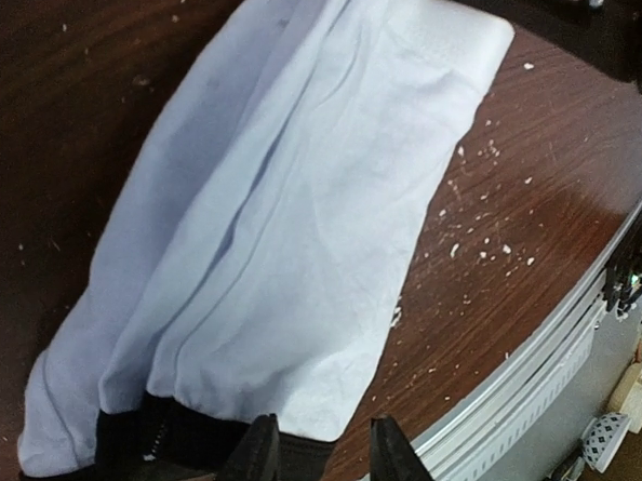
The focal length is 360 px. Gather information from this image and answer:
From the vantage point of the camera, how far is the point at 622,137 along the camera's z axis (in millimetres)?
250

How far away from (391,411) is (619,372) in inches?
24.28

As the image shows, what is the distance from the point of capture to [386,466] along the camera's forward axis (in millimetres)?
72

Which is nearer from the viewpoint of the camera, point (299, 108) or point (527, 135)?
point (299, 108)

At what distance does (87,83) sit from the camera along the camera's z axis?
81 mm

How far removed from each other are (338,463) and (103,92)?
194 mm

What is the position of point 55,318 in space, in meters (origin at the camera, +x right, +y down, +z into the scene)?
(-0.083, 0.024, 0.092)

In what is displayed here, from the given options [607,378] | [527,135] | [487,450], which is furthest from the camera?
[607,378]

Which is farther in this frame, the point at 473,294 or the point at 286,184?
the point at 473,294

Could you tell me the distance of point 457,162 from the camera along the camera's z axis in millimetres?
151

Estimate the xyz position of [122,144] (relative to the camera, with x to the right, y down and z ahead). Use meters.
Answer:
(-0.057, -0.028, 0.091)

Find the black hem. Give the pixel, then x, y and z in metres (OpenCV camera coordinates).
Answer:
(138, 442), at (-0.056, 0.061, 0.089)

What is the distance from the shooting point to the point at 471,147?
0.503 feet

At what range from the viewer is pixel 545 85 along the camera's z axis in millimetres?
173

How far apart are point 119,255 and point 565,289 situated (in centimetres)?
29.8

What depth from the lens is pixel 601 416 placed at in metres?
0.465

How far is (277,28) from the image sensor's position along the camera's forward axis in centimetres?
8.8
